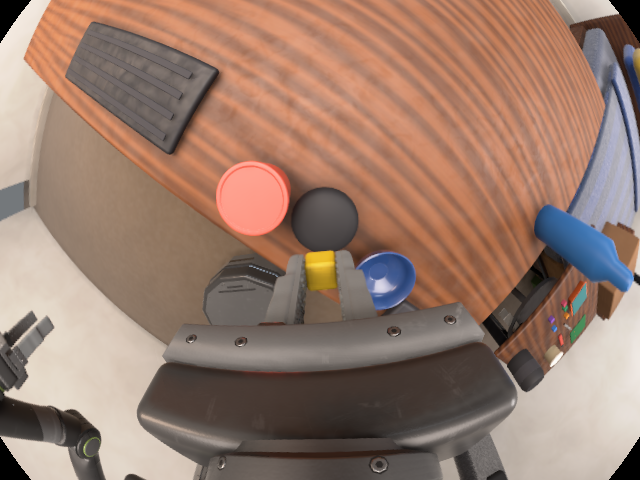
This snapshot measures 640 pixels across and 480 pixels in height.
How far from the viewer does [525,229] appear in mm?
357

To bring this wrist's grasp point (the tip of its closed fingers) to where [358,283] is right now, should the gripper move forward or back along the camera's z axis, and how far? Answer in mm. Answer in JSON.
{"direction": "back", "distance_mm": 46}

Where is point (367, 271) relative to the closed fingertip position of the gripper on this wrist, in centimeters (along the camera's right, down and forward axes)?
(8.0, 3.6, 21.5)

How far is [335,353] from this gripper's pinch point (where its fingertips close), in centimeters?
10.3

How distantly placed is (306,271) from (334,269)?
0.02 meters

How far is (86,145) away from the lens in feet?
2.91

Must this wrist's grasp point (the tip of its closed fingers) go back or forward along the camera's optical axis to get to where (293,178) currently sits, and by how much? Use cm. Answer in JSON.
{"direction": "forward", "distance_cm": 16.6}

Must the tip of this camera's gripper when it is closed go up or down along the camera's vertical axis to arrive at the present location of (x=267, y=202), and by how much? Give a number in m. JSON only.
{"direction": "up", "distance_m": 0.064}

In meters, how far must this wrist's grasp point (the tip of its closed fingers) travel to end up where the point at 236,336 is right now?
0.10

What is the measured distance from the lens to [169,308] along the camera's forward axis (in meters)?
1.37

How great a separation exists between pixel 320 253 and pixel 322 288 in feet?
0.08

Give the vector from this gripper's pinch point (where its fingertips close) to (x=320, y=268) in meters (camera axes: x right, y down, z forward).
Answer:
(0.000, 0.001, -0.014)

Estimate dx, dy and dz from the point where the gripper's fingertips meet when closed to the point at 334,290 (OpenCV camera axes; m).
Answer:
(0.026, 0.074, 0.240)

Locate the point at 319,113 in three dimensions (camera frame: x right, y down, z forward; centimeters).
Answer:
(-0.1, -18.2, 29.2)

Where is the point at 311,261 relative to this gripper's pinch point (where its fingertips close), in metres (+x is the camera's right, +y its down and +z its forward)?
(-0.006, -0.003, -0.010)

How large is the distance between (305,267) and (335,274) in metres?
0.02

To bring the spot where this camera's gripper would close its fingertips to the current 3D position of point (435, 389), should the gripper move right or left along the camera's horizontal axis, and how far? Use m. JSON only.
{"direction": "right", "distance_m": 0.028}

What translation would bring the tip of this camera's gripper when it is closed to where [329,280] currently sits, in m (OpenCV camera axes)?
(0.006, 0.010, -0.011)

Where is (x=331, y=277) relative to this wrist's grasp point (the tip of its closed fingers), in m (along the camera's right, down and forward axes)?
(0.007, 0.007, -0.011)

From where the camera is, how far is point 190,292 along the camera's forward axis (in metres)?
1.30
